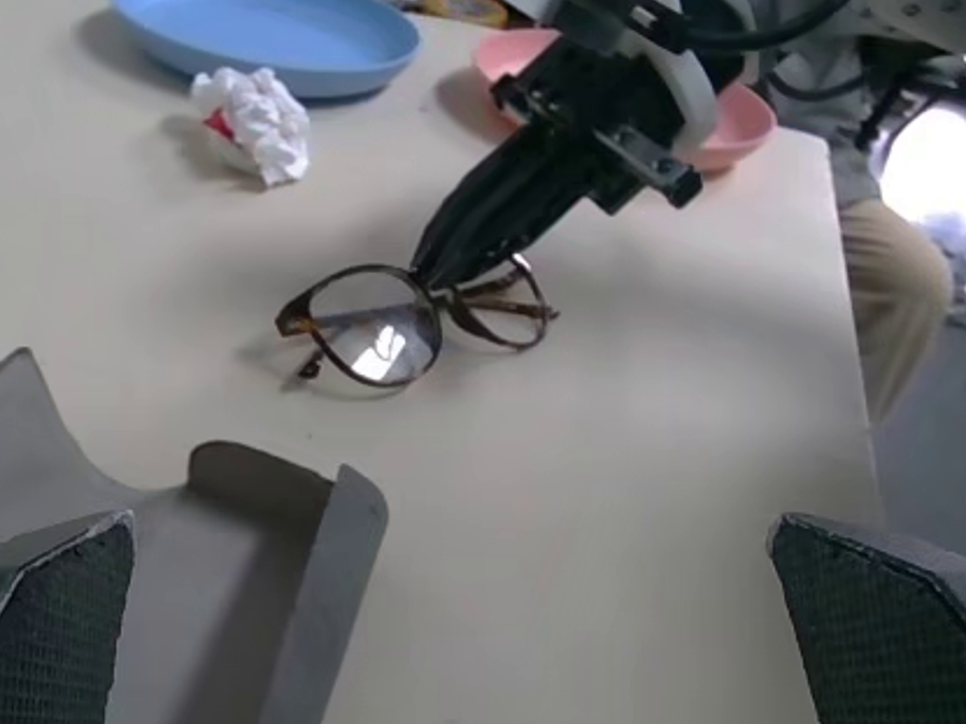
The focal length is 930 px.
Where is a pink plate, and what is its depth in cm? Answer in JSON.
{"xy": [503, 52], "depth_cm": 62.5}
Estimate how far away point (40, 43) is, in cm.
52.6
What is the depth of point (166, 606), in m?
0.236
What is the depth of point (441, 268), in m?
0.347
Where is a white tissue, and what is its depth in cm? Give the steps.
Pixel: (261, 138)
Endpoints: (236, 71), (278, 182)
Apparent size = √((278 - 236)² + (182 - 71)²) = 119 px
Physical size ≈ 5.7 cm
Depth = focal length × physical size / apparent size = 930 × 5.7 / 119 = 44.5 cm
